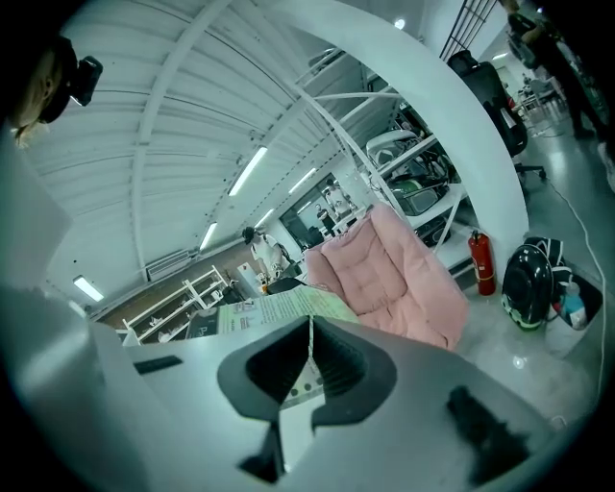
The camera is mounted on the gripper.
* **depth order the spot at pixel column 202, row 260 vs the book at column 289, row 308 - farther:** spot at pixel column 202, row 260
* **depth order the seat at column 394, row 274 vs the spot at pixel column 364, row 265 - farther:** spot at pixel column 364, row 265
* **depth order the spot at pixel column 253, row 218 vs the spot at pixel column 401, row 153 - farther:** spot at pixel column 253, row 218
